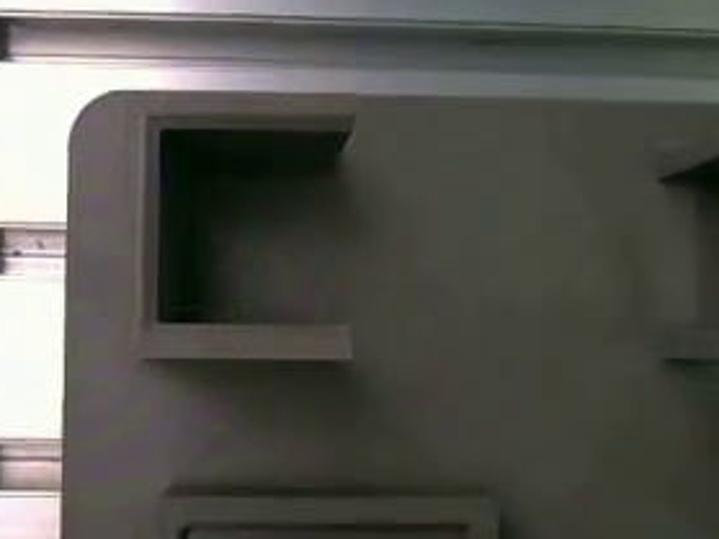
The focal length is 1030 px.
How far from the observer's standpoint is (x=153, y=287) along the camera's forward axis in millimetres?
144

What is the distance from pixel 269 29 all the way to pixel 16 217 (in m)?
0.060

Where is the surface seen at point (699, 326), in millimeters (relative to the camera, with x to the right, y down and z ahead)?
(62, 10, 193)

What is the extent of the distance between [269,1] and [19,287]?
7.2cm

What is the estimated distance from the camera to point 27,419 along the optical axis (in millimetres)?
185

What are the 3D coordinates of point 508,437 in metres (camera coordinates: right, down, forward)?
(0.027, 0.031, 0.188)

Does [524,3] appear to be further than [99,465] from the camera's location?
Yes

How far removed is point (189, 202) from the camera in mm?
182

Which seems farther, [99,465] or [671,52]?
[671,52]

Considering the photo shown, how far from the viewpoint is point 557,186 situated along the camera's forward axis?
0.630 ft

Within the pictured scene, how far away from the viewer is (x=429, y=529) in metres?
0.170

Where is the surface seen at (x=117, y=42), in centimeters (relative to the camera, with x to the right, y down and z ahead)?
(-4.6, -4.3, 19.3)

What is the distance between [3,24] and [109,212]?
0.143 ft

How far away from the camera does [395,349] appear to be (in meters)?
0.187

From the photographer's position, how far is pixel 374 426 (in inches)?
7.32

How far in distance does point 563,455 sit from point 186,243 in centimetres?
7.8

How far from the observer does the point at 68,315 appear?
18.2cm

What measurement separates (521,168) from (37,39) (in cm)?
9.5

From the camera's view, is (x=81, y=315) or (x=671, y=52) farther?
(x=671, y=52)

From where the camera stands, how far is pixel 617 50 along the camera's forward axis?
0.203 m
